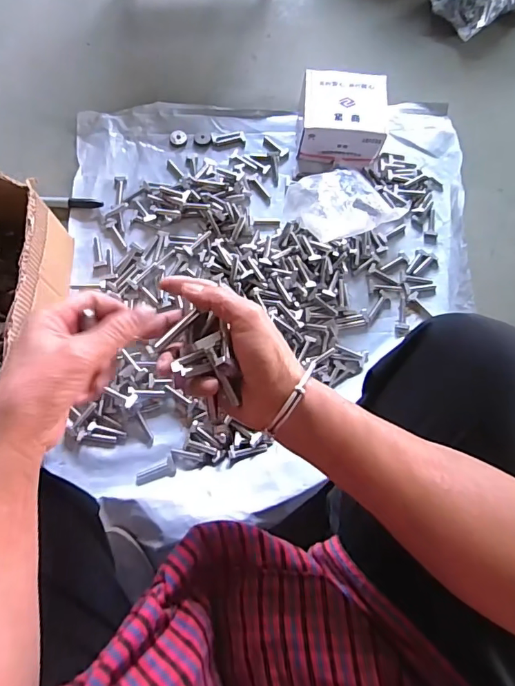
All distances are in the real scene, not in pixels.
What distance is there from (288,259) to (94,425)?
1.257 feet

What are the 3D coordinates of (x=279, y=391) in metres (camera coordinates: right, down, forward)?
(0.015, 0.030, 0.318)

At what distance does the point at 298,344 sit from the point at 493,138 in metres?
0.56

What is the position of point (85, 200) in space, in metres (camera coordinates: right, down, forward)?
(-0.300, -0.250, 0.763)

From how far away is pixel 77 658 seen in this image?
1.096 ft

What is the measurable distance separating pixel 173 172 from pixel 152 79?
8.78 inches

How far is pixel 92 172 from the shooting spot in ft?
2.55

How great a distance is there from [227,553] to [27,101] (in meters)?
0.84

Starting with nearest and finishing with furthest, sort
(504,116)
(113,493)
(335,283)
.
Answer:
(113,493)
(335,283)
(504,116)

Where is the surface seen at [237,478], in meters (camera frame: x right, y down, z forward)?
(-0.027, 0.172, 0.644)

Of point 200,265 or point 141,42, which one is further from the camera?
point 141,42

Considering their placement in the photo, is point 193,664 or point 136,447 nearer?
point 193,664

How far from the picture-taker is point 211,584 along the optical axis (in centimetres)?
38.8

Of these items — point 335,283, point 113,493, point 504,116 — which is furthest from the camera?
point 504,116

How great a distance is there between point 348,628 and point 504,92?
931mm

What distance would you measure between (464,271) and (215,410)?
49.5 centimetres

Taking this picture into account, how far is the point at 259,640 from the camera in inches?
14.08

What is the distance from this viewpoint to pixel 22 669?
0.924 feet

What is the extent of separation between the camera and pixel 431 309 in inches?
29.99

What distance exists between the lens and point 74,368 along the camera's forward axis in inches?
11.21

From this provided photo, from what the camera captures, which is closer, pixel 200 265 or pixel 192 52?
pixel 200 265

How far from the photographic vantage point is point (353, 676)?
341 millimetres

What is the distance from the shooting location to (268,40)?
0.87 metres
